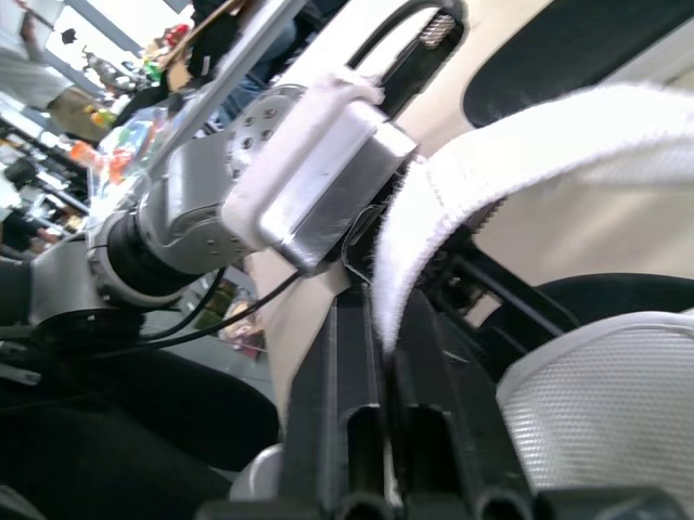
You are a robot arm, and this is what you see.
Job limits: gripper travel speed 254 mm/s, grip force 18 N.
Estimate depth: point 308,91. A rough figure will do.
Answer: 10 cm
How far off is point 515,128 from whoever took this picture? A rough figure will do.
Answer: 7 cm
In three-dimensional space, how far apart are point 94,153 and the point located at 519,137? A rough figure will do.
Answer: 139 cm
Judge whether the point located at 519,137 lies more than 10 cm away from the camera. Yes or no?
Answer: No
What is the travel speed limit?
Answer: 254 mm/s
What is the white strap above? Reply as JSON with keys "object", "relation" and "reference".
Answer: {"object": "white strap", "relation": "above", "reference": "black gripper"}
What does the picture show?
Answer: A wrist camera view shows a black gripper with a white fabric strap at its jaws, a silver robot arm beside it, and a cluttered room in the background.
